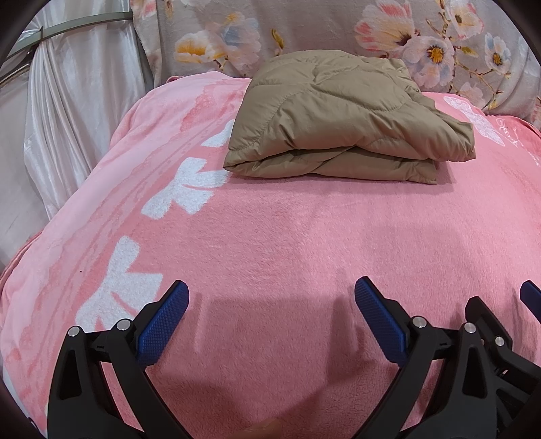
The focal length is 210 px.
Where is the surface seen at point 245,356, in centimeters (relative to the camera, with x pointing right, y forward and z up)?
(-1.4, 10.2, -8.0)

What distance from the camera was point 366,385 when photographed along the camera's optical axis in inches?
3.04

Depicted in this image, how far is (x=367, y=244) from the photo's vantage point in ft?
0.478

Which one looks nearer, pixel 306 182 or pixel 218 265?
pixel 218 265

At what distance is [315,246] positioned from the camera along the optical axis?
0.153 m

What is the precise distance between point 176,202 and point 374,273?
20.3 cm

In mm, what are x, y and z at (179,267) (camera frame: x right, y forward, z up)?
(-72, 152, -39)

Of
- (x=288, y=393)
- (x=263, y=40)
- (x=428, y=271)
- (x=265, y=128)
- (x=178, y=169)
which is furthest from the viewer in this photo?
(x=263, y=40)

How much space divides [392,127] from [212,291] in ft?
0.637

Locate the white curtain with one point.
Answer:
(68,111)

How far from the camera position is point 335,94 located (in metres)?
0.163

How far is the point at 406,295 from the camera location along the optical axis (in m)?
0.111

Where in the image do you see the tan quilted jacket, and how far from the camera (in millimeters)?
[345, 115], 153 millimeters

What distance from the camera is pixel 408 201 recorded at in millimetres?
168

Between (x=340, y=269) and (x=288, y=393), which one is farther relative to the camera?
(x=340, y=269)

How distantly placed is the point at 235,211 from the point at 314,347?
134 mm

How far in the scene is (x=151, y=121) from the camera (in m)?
0.407

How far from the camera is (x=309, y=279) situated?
0.134 meters

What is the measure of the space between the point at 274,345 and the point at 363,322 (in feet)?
0.183
